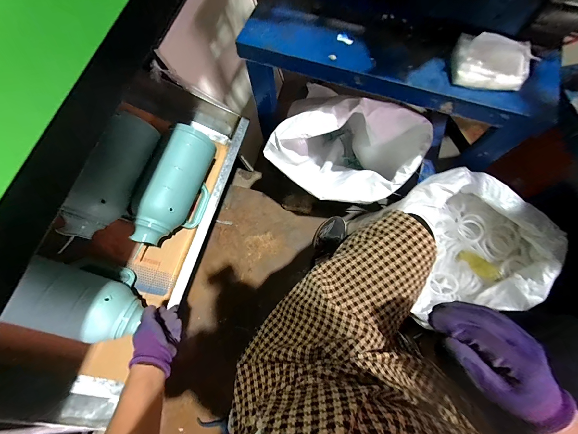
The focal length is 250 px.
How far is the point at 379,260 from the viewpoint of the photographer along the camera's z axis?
44.5 centimetres

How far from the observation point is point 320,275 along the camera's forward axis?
1.549 feet

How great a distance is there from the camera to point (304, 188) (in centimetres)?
76.5

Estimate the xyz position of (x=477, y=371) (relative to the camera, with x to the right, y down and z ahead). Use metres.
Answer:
(0.203, 0.166, 0.274)

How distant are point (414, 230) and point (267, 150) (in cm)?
47.8

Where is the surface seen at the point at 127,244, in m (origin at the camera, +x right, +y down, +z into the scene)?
(-0.493, 0.085, 0.776)

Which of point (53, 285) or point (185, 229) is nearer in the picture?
point (53, 285)

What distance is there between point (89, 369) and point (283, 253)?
0.654 metres

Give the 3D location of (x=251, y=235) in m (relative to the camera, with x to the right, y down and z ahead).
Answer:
(-0.143, 0.072, 0.979)

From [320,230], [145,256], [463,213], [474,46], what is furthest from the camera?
[320,230]

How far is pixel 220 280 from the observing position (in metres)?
0.935

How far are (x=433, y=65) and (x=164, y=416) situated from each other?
1.190 metres

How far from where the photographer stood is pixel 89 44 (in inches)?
13.08

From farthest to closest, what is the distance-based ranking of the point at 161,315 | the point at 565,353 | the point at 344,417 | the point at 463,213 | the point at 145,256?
the point at 145,256 > the point at 463,213 > the point at 161,315 > the point at 565,353 > the point at 344,417

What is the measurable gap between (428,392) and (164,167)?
77.4 centimetres

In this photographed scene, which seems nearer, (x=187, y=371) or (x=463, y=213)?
(x=463, y=213)

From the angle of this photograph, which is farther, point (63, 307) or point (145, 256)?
point (145, 256)

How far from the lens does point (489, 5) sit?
1.418 feet

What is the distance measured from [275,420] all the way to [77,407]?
2.455 ft

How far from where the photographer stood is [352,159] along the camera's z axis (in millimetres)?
997

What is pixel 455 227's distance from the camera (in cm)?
68.6

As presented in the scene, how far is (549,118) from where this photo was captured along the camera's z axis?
47.7 centimetres

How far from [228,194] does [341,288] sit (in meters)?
0.705
